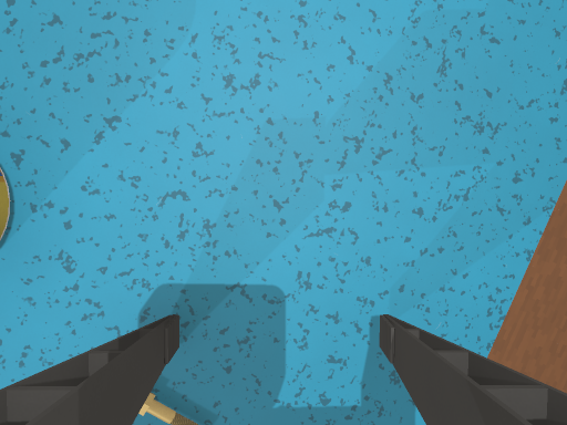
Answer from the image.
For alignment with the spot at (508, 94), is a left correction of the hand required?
no
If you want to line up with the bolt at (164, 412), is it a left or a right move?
left
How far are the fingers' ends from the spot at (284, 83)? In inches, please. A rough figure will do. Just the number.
5
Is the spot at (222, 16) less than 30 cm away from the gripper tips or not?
yes
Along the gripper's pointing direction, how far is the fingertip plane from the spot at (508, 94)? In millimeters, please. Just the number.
21
